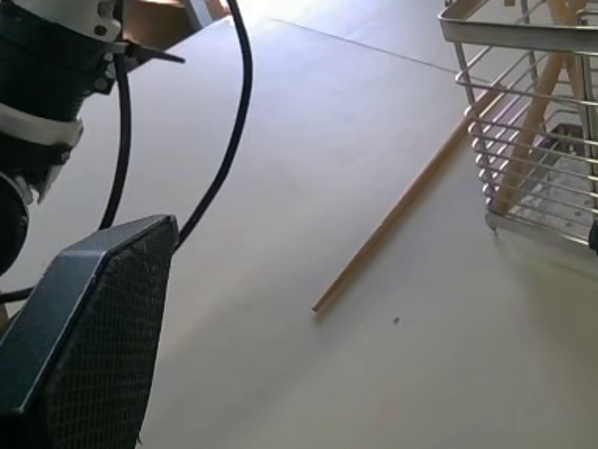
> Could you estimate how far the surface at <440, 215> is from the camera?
38.2 cm.
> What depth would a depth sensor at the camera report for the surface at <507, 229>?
35.2 cm.
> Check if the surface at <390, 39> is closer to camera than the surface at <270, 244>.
No.
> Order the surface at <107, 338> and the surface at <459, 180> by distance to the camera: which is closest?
The surface at <107, 338>.
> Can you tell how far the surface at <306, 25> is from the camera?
68.1 cm.
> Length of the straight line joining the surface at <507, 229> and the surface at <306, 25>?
41.4 cm.
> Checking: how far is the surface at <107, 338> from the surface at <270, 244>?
34.4 cm.
